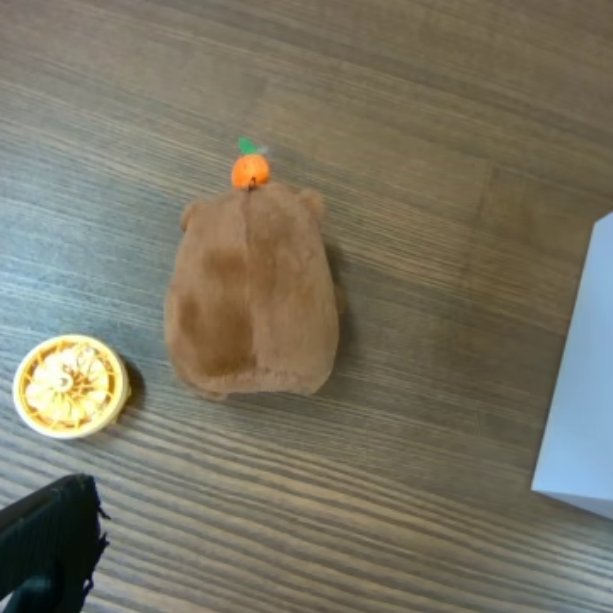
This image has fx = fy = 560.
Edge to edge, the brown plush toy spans 7.6 centimetres.
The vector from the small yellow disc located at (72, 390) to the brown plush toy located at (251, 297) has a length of 10.7 centimetres.
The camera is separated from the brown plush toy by 24.6 centimetres.
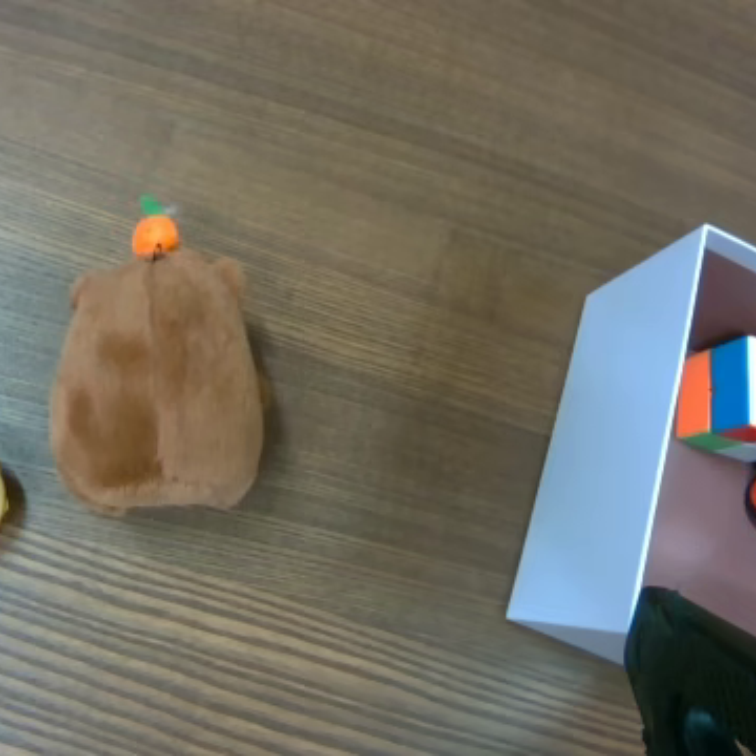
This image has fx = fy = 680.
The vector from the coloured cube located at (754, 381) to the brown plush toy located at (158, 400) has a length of 29.3 centimetres.
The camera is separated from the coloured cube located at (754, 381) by 33.9 centimetres.
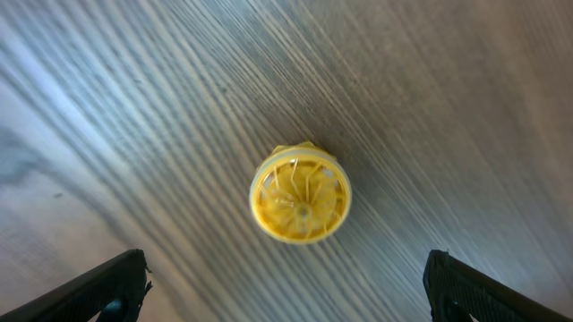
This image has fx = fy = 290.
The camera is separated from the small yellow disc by 14.4 centimetres.
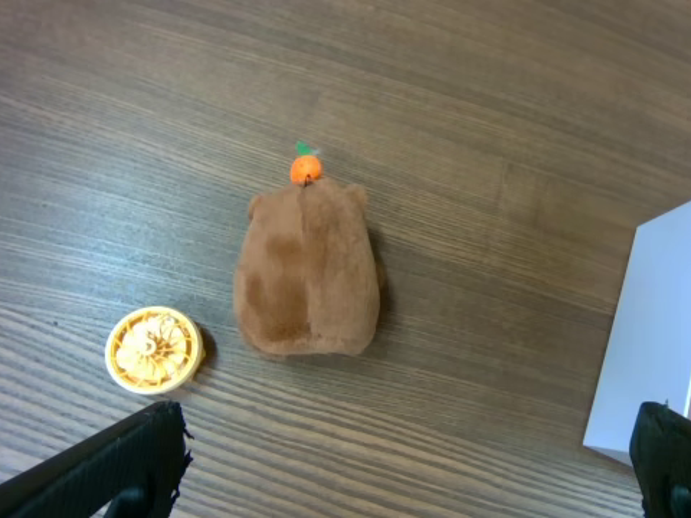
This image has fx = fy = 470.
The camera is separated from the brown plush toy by 24.9 centimetres.
